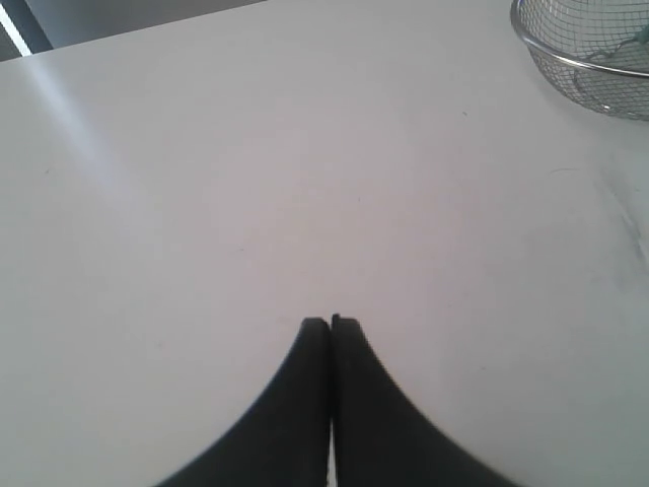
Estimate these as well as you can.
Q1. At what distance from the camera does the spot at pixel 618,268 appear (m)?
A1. 0.266 m

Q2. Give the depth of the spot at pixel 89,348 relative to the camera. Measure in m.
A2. 0.287 m

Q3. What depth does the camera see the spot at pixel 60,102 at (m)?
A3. 0.533 m

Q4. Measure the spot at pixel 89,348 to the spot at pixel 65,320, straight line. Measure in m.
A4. 0.033 m

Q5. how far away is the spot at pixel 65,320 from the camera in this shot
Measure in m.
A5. 0.307 m

